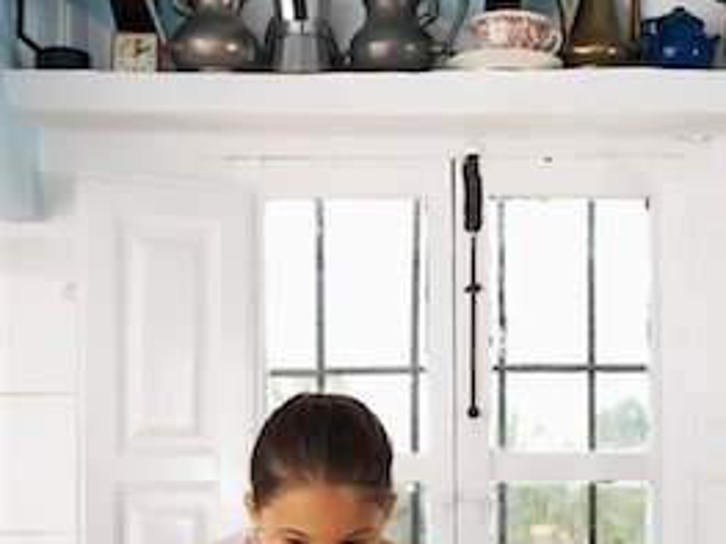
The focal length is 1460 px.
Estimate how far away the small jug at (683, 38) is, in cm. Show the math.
Endpoints: (640, 38), (718, 38)
Physical span: about 15.2 cm
Apparent span = 718 - 640 = 78 px
Depth = focal length * physical span / apparent span = 1460 * 15.2 / 78 = 284.5 cm
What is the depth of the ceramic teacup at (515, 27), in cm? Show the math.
Endpoints: (470, 27), (558, 31)
Physical span: about 17.0 cm
Apparent span = sqrt((558 - 470)^2 + (31 - 27)^2) = 88 px
Depth = focal length * physical span / apparent span = 1460 * 17.0 / 88 = 282.0 cm
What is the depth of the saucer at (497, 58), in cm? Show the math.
Endpoints: (448, 60), (561, 60)
Physical span: about 21.6 cm
Apparent span = 561 - 448 = 113 px
Depth = focal length * physical span / apparent span = 1460 * 21.6 / 113 = 279.1 cm
